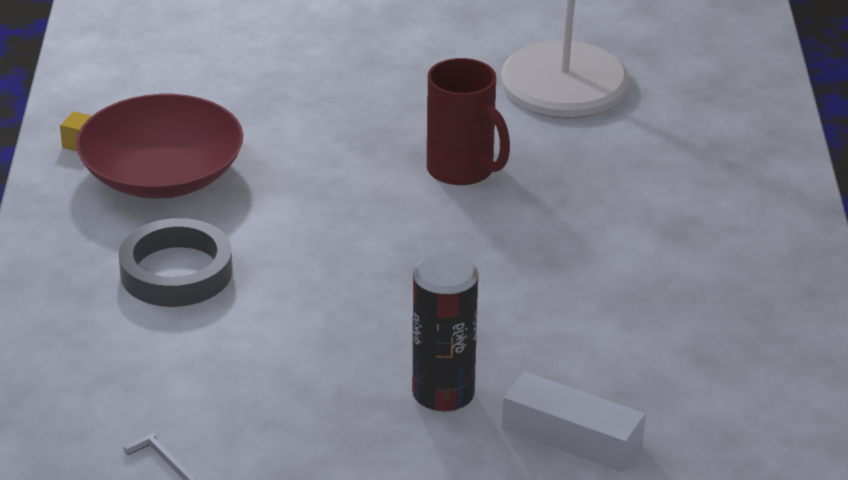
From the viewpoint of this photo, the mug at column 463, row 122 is 6.9 feet away.
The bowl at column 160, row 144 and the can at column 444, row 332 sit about 1.6 feet from each other.
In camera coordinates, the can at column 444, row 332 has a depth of 6.0 feet.
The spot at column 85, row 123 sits 7.0 feet from the camera.
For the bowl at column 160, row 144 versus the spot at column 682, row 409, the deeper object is the bowl at column 160, row 144.
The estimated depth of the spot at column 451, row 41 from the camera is 7.7 feet.
